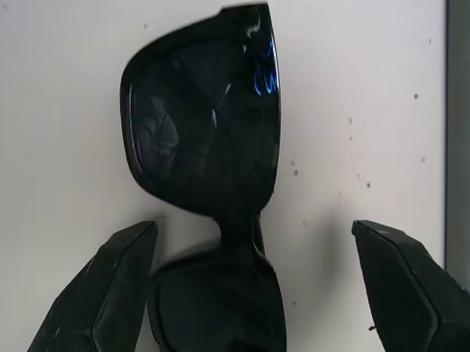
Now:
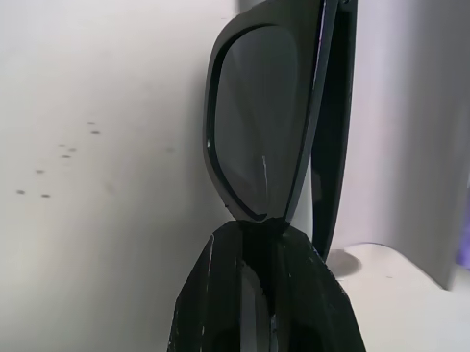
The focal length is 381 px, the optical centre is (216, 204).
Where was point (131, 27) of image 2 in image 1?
[332, 66]
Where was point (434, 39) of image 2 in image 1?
out of view
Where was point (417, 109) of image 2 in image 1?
out of view
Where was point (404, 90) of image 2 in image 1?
out of view
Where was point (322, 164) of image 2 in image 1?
on the gripper
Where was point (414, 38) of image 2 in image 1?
out of view
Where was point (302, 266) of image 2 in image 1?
on the gripper
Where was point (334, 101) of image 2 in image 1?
on the gripper
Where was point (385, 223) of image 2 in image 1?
out of view
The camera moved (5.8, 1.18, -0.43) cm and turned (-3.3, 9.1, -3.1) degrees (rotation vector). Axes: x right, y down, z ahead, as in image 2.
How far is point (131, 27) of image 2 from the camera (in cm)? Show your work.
Match in image 1: (332, 66)
Lens distortion: small
Without the rotation = (332, 66) rotated by (3.3, -9.1, 3.1) degrees = (278, 51)
Disparity in x = 278 − 131 = 147 px
Pixels from centre = 278 − 216 = 62 px
Depth = (focal length × move right − pixels from centre × move ahead) ÷ disparity = (381 × 5.8 − 62 × (-0.43)) ÷ 147 = (2209.8 − (-26.66)) ÷ 147 = 2236.46 ÷ 147 = 15.2 cm
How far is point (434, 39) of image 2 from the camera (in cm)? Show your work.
Match in image 1: out of view, so can't triangulate
Depth ≈ 17.0 cm
